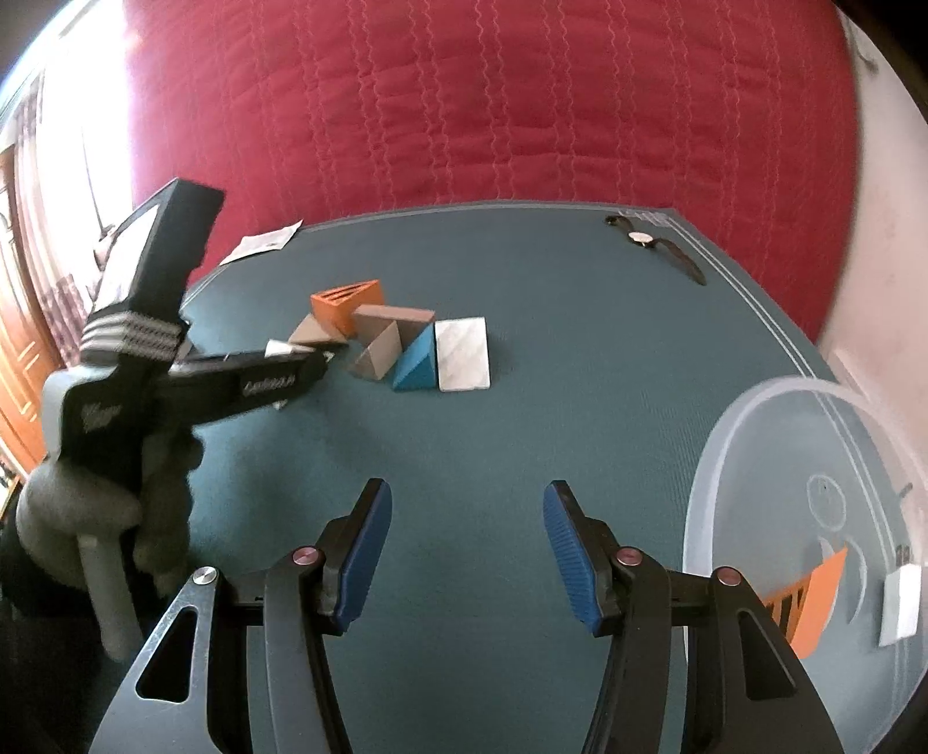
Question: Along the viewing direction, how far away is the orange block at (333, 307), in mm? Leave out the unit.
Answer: 246

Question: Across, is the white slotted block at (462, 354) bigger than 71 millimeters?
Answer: No.

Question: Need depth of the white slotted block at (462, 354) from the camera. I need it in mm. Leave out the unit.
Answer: 209

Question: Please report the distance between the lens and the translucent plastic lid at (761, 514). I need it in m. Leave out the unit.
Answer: 0.12

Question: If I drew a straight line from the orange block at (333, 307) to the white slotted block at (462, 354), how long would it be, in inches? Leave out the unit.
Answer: 4

